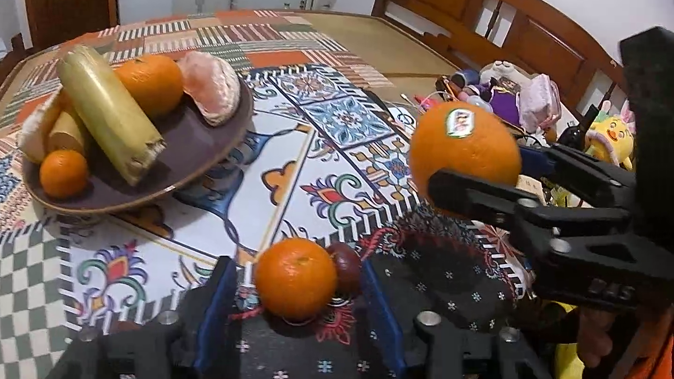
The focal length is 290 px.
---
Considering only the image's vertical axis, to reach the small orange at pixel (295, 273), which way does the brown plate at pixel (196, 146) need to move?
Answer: down
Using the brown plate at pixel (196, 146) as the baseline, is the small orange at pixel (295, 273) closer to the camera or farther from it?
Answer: closer
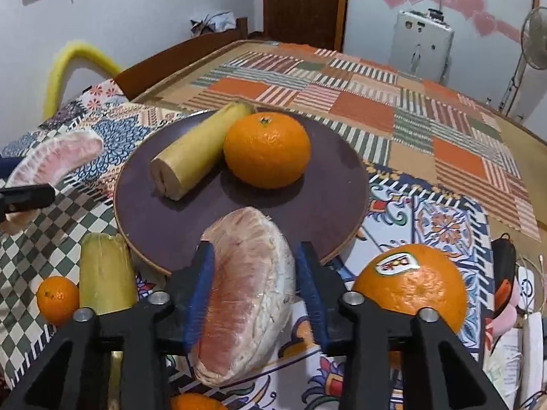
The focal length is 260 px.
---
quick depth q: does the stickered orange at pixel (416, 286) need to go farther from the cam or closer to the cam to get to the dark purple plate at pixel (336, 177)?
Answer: farther
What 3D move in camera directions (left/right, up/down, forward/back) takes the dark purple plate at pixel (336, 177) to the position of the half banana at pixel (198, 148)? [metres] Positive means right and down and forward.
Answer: (-0.105, -0.021, -0.011)
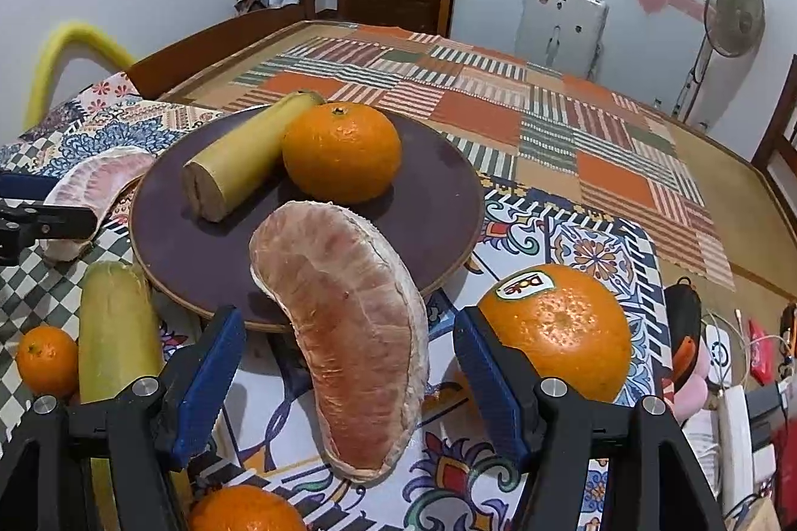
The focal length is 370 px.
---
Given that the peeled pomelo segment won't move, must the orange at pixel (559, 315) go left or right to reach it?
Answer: left
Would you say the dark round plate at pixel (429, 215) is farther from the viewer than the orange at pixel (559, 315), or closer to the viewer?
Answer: farther
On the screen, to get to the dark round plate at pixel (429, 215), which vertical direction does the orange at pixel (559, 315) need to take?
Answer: up
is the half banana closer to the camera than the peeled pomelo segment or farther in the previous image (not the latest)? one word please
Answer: farther
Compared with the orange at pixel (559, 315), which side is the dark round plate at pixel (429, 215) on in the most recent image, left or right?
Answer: left
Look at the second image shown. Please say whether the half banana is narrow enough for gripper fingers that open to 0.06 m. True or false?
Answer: True.
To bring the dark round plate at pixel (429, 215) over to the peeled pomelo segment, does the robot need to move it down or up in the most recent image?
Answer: down
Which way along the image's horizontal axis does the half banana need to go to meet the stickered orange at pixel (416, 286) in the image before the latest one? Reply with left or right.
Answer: right
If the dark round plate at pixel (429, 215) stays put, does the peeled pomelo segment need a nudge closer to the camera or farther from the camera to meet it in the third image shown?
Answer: farther
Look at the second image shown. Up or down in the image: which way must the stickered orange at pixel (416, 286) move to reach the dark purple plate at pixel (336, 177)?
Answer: up
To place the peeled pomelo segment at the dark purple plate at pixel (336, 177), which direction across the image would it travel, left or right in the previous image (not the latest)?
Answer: right
